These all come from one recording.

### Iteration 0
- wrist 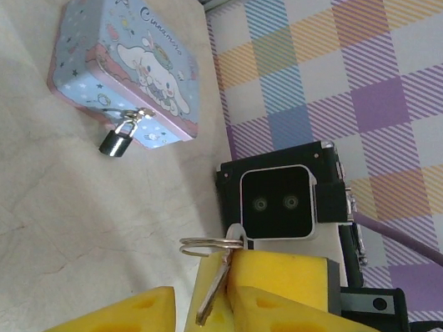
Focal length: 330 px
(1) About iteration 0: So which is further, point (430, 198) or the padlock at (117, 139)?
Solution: point (430, 198)
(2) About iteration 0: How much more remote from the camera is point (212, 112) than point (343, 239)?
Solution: approx. 0.170 metres

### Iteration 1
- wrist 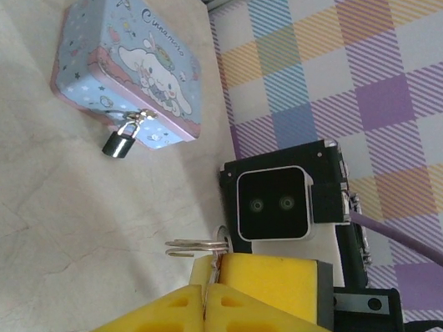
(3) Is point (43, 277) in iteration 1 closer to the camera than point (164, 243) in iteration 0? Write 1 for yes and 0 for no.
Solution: 1
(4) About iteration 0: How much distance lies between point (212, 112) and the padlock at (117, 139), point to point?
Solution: approx. 0.329 metres
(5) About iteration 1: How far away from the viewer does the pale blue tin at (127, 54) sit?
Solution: approx. 0.337 metres
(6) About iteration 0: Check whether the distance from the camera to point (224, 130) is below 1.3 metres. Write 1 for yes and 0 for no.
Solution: 1
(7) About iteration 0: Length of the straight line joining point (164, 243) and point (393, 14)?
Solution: approx. 0.593 metres
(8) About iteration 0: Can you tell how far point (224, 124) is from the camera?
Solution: approx. 0.715 metres
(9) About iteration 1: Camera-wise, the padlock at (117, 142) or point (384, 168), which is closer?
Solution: the padlock at (117, 142)
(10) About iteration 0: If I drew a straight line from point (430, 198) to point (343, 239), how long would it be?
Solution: approx. 0.233 metres
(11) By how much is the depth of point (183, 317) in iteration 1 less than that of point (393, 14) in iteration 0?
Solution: 0.571 metres
